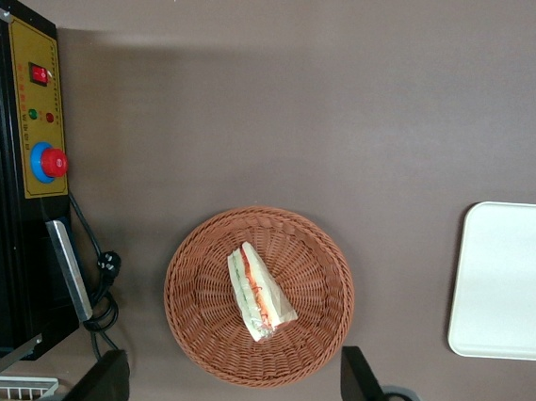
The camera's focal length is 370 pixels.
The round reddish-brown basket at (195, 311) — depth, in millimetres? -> 607 mm
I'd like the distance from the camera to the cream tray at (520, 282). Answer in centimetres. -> 60.5 cm
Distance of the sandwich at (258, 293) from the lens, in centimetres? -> 51.7 cm
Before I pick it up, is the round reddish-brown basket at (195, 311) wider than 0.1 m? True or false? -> true
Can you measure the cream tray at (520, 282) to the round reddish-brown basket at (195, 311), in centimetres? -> 54.3 cm
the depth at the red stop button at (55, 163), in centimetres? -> 53.4 cm
